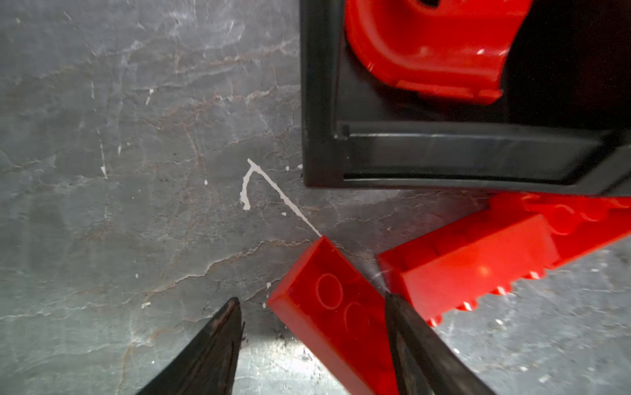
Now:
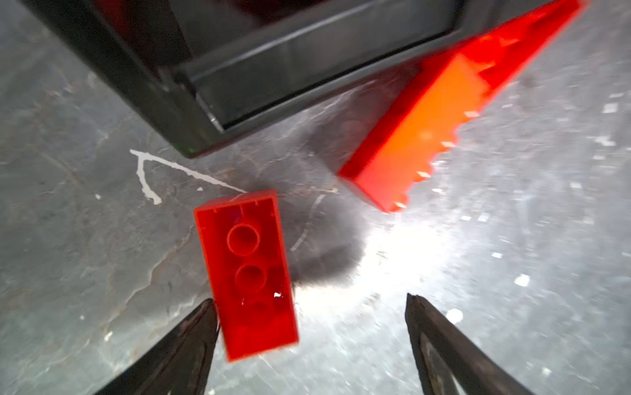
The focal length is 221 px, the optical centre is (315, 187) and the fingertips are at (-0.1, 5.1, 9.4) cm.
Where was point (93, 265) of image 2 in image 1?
[171, 235]
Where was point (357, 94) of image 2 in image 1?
[447, 195]
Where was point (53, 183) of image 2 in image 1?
[181, 158]
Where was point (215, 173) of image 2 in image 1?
[302, 206]
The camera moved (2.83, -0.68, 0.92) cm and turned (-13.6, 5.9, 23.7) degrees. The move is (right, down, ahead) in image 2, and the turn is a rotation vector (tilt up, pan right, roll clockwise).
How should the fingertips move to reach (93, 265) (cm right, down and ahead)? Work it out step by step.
In image 1: (171, 235)
Lens distortion: small
Without the rotation = (171, 235) rotated by (13.6, -5.9, -23.7) degrees = (168, 243)
Disparity in x = 168 - 93 = 75 px
Pixels from centre = 168 - 315 = -147 px
Depth = (focal length × move right - pixels from centre × move ahead) / disparity = (221 × 2.83 - (-147) × 0.92) / 75 = (625.43 - (-135.24)) / 75 = 760.67 / 75 = 10.1 cm
Right of the camera ≈ -10.2 cm
Down from the camera ≈ 3.3 cm
Offset = (right, down, depth) - fingertips = (-10.2, 3.3, 10.1) - (-0.1, 5.1, 9.4) = (-10.1, -1.8, 0.7) cm
Would the fingertips close on that exact spot? no
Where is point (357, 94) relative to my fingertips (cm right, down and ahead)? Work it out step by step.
In image 1: (447, 195)
Lens distortion: small
Without the rotation = (447, 195) rotated by (13.6, -5.9, -23.7) degrees = (405, 95)
Disparity in x = 405 - 357 = 48 px
Pixels from centre = 405 - 315 = 90 px
Depth = (focal length × move right - pixels from centre × move ahead) / disparity = (221 × 2.83 - 90 × 0.92) / 48 = (625.43 - 82.8) / 48 = 542.63 / 48 = 11.3 cm
Right of the camera ≈ 2.1 cm
Down from the camera ≈ -4.4 cm
Offset = (right, down, depth) - fingertips = (2.1, -4.4, 11.3) - (-0.1, 5.1, 9.4) = (2.2, -9.5, 1.9) cm
Would the fingertips close on that exact spot? no
